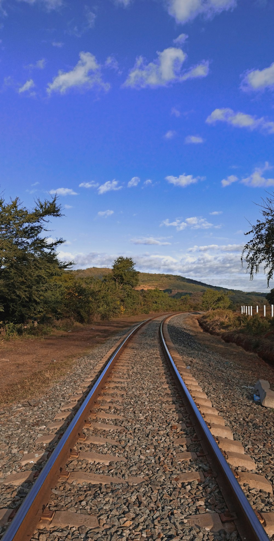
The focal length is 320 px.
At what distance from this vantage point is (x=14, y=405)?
561cm

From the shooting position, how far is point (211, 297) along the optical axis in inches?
1886

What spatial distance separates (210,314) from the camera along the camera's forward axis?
28297 millimetres

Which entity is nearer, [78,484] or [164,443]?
[78,484]

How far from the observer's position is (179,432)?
14.0 feet

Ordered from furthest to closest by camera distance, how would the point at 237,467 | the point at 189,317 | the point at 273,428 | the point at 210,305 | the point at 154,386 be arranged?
1. the point at 210,305
2. the point at 189,317
3. the point at 154,386
4. the point at 273,428
5. the point at 237,467

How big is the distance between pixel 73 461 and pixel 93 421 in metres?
1.11

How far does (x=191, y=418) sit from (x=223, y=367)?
4652 mm

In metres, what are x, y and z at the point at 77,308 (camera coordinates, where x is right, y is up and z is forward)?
(-4.17, -2.70, 22.27)

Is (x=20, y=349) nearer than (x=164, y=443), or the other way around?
(x=164, y=443)

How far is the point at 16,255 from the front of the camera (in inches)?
555

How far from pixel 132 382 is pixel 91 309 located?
17.7m

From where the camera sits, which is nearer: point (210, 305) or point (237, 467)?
point (237, 467)

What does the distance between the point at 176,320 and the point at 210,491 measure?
24.3 meters

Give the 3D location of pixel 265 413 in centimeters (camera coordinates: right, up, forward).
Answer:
(212, -237, 525)

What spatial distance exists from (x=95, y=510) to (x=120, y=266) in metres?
36.8

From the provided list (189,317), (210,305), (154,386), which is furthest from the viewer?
(210,305)

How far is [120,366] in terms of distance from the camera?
8266 mm

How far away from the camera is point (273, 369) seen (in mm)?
9836

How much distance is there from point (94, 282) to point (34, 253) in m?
12.0

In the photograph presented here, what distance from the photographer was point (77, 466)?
3445 mm

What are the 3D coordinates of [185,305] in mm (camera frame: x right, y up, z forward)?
(8691, -6264, 57469)

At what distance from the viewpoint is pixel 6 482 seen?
3.18 meters
